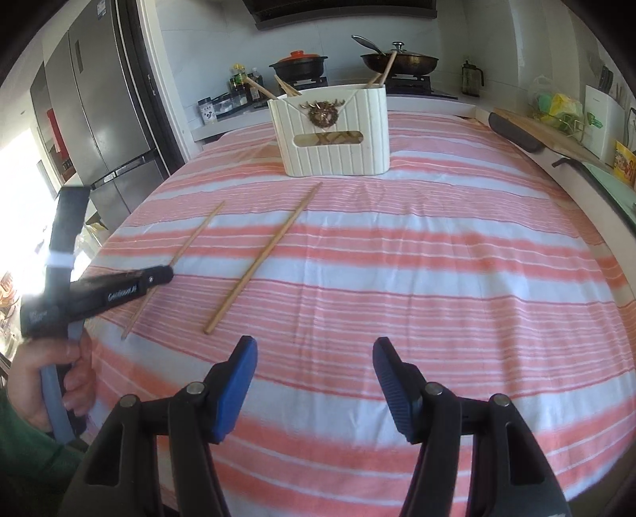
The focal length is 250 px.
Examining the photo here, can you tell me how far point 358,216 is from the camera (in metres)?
0.255

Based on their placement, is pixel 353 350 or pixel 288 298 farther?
pixel 288 298

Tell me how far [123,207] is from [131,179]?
256 millimetres

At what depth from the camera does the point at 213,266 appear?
0.785 ft

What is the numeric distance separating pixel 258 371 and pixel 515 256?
25.0 centimetres

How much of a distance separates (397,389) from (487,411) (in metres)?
0.037

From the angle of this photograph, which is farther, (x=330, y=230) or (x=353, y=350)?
(x=330, y=230)

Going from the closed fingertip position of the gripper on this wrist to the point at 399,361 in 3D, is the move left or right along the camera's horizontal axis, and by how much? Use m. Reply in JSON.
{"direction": "right", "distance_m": 0.034}

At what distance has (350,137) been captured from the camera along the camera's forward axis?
11.14 inches

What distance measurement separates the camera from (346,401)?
0.429 feet

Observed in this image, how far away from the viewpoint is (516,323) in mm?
137

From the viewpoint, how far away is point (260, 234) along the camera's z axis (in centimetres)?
26.1

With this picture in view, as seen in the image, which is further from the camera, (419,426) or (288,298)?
(288,298)

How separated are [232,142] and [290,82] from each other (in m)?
0.479

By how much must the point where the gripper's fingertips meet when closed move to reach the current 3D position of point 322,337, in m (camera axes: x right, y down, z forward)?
(0.005, 0.007, 0.036)

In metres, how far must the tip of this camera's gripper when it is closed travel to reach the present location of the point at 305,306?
0.058

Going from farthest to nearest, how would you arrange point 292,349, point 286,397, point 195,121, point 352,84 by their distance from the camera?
1. point 352,84
2. point 195,121
3. point 292,349
4. point 286,397

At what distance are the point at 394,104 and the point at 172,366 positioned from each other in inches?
32.36

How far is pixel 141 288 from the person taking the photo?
0.523 feet

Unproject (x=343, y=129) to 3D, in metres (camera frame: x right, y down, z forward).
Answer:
(0.038, -0.188, 0.274)

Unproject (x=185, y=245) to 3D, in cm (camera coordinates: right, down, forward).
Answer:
(-16.1, -3.7, 27.7)

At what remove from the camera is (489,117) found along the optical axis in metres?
0.437

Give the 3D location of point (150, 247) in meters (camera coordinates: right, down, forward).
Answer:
(-0.239, -0.040, 0.297)

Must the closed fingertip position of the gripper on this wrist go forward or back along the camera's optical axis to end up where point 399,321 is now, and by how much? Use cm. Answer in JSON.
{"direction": "forward", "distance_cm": 3.5}

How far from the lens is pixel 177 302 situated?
0.211 metres

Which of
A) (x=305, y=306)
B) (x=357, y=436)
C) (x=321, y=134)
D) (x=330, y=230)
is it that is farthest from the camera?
(x=321, y=134)

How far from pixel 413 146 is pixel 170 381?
48.3cm
